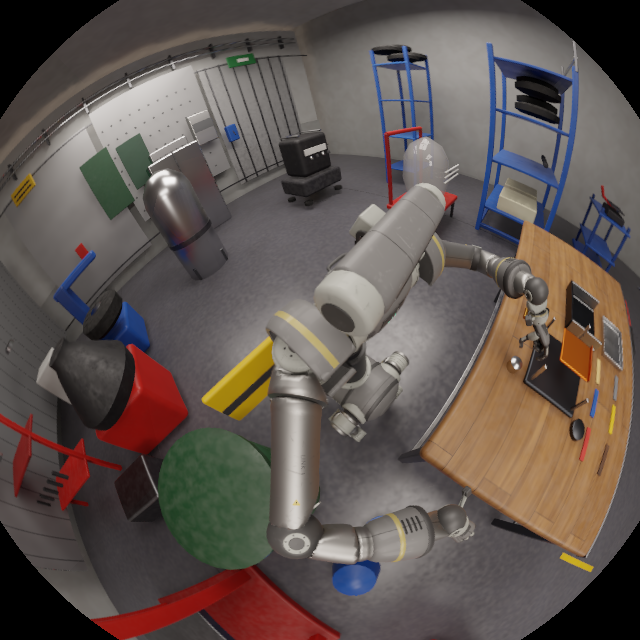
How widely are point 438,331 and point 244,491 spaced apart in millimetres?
1672

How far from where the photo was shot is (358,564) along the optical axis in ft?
2.288

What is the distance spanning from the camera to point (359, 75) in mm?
3030

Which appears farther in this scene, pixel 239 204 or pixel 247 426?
pixel 239 204

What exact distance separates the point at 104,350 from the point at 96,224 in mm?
3569

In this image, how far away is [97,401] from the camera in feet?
2.932

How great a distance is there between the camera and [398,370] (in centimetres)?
102.2

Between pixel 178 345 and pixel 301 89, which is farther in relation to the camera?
pixel 301 89

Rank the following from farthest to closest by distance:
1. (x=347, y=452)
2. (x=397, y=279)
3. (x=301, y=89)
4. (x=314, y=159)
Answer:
1. (x=301, y=89)
2. (x=314, y=159)
3. (x=347, y=452)
4. (x=397, y=279)

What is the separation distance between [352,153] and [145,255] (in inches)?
230.84

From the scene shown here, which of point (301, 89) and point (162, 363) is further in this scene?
point (301, 89)

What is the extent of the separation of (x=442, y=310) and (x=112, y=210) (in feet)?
17.094

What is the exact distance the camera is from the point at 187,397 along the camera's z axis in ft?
5.672

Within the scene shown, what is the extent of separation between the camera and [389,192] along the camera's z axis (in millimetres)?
2174

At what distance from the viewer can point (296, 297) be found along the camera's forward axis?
2170 millimetres

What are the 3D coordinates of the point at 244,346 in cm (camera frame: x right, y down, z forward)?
(-67.2, 23.6, 194.4)

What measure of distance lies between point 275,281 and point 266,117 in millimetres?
4433

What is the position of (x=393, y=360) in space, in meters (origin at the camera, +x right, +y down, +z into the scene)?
(0.353, 0.195, 1.044)

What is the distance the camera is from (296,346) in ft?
1.126

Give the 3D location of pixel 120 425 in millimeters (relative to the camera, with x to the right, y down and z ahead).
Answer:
(-1477, 781, 1094)

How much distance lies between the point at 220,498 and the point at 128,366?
120.4 cm

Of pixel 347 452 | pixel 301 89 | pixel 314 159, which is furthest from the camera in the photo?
pixel 301 89

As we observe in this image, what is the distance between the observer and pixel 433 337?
5.336 feet
